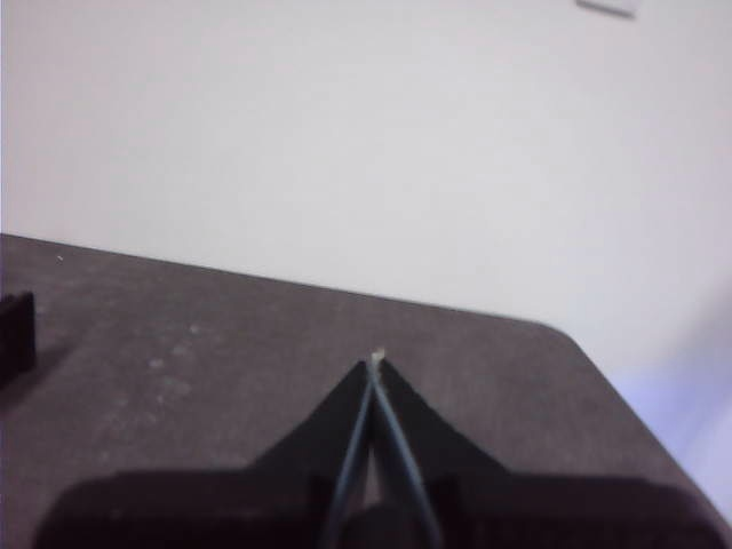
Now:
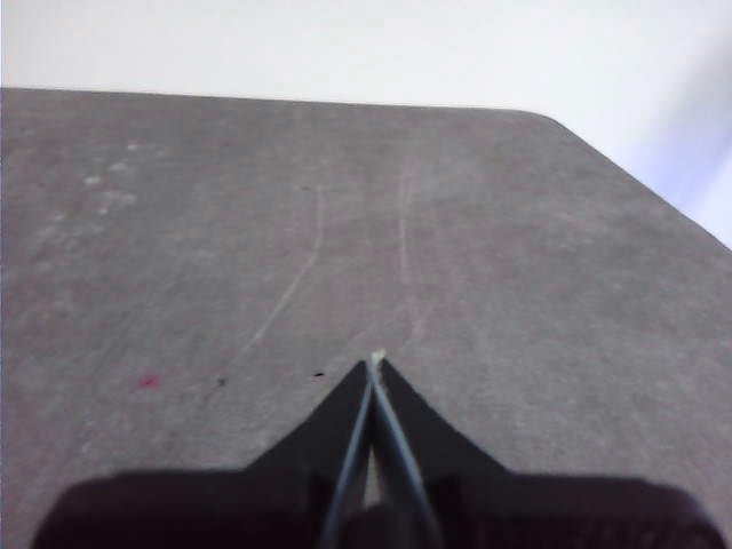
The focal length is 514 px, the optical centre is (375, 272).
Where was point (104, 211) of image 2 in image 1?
[162, 399]
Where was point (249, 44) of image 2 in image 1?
[309, 242]
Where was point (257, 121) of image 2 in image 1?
[303, 309]
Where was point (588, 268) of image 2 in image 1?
hidden
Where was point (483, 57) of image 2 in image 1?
[507, 276]
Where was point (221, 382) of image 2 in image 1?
out of view
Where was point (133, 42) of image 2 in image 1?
[213, 230]
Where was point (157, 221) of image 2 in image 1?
[203, 416]
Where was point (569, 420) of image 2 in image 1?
out of view
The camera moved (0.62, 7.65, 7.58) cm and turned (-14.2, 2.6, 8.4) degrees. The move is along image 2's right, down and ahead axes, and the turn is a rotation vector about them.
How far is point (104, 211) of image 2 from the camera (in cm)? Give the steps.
Same point in image 1: (162, 399)
Lens distortion: small
With the camera's turn undone = (162, 399) rotated by (14.2, -2.6, -8.4) degrees = (154, 301)
Shift in y = 301 - 211 = 90 px
Pixels from centre = 301 - 272 = 29 px
Depth = (focal length * move down - pixels from centre * move ahead) / shift = (514 * 7.65 - 29 * 7.58) / 90 = (3932.1 - 219.82) / 90 = 3712.28 / 90 = 41.2 cm
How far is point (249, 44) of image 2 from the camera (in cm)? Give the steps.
Same point in image 1: (309, 242)
Lens distortion: small
With the camera's turn undone = (309, 242) rotated by (14.2, -2.6, -8.4) degrees = (268, 122)
Shift in y = 122 - 44 = 78 px
Pixels from centre = 122 - 272 = -150 px
Depth = (focal length * move down - pixels from centre * move ahead) / shift = (514 * 7.65 - (-150) * 7.58) / 78 = (3932.1 - (-1137)) / 78 = 5069.1 / 78 = 65.0 cm
